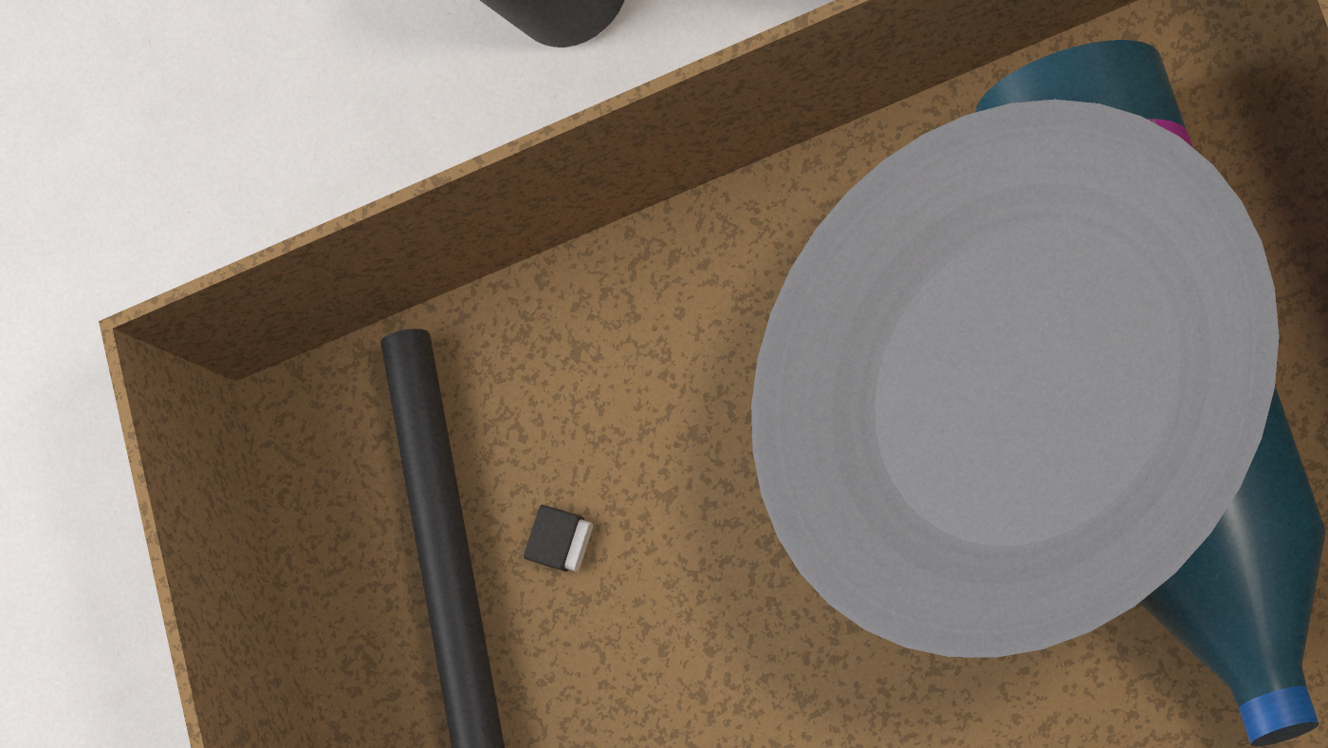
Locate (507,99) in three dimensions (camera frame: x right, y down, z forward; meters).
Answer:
(-0.079, -0.139, 1.659)

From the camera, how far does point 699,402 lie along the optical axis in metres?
1.576

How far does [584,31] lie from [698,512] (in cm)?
25.3

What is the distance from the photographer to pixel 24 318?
68.79 inches

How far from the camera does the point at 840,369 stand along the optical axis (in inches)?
57.41

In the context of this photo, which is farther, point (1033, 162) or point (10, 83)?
point (10, 83)

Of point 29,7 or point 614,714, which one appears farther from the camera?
point 29,7

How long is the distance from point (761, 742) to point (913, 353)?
0.207 metres

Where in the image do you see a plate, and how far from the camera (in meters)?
[1015, 379], 1.415 meters

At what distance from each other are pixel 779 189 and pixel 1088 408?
25.2cm

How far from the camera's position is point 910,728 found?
4.913 feet

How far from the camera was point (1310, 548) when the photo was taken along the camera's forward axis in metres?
1.387

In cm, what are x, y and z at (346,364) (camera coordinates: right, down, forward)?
(-16.1, -0.5, 165.9)

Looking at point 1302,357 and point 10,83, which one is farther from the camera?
point 10,83

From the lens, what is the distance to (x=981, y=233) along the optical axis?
1.445 metres

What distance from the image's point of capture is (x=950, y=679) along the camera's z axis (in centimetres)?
149.5

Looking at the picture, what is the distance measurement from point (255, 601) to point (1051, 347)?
0.436 meters

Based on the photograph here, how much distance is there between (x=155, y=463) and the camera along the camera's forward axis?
5.139ft
